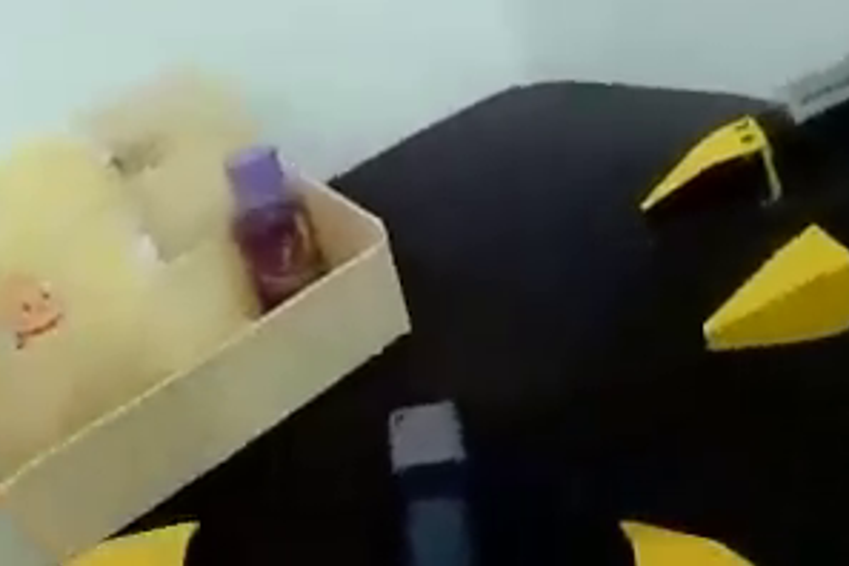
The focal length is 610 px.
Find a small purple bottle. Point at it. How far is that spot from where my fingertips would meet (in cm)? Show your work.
Where the fingertips would meet: pixel (381, 498), depth ≈ 12.4 cm
Small purple bottle: pixel (272, 227), depth ≈ 27.3 cm
Ahead = object depth - fingertip depth = 27.3 - 12.4 = 14.9 cm
Right of the fingertips ≈ -5.2 cm
Down from the fingertips ≈ -6.8 cm
Straight-line distance = √(ahead² + right² + down²) = √(14.9² + (-5.2)² + (-6.8)²) = 17.2 cm
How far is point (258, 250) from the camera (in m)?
0.275
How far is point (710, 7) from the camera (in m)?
0.450
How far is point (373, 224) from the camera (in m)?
0.280
